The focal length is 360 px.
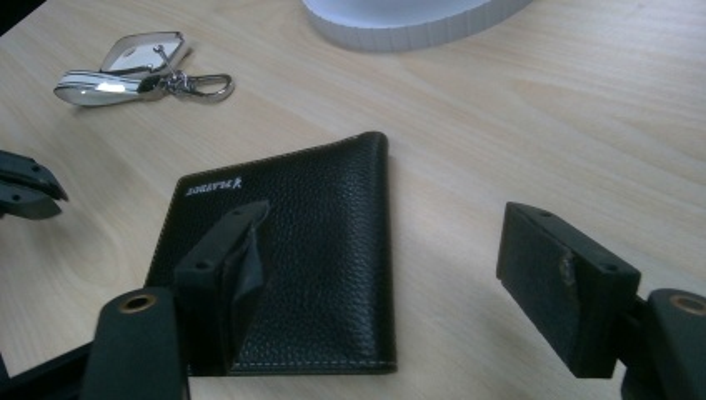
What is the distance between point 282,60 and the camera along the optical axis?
23.4 cm

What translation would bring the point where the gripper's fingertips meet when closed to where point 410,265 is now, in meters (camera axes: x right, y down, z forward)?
(0.014, 0.020, 0.033)

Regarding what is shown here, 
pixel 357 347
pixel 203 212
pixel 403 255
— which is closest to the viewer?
pixel 357 347

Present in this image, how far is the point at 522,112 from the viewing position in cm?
16.4

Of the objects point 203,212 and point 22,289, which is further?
point 22,289

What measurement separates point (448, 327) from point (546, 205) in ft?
0.200

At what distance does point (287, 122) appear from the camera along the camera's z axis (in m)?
0.205

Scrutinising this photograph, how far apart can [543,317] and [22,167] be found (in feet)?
0.751

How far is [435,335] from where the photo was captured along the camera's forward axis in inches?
5.15

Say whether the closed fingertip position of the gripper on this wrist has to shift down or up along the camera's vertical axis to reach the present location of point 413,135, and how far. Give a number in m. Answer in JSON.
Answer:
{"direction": "up", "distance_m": 0.037}

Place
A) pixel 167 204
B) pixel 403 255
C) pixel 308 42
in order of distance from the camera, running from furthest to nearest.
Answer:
pixel 308 42, pixel 167 204, pixel 403 255

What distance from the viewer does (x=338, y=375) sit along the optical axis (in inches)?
5.26

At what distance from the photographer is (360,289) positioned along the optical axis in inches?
5.15

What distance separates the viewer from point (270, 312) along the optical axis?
0.136 metres

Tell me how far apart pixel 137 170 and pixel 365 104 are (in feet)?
0.484

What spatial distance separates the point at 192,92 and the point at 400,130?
14.6 cm

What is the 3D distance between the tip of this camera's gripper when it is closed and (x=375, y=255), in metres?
0.029

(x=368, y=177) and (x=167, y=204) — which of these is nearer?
(x=368, y=177)

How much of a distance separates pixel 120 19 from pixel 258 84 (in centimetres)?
21.4

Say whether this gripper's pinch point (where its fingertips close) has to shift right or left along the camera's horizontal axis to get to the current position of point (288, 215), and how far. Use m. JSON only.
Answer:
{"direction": "left", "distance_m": 0.036}

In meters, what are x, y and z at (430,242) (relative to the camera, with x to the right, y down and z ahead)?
(0.032, 0.017, 0.148)

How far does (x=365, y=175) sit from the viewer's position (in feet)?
0.505

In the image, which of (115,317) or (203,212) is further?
(203,212)

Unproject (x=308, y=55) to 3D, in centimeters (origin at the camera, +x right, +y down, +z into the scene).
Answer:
(-2.7, -9.1, 22.8)

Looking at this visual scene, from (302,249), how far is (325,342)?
3.8cm

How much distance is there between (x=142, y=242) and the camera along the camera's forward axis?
0.638 feet

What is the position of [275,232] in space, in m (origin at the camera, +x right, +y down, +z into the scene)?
(-0.033, 0.014, 0.154)
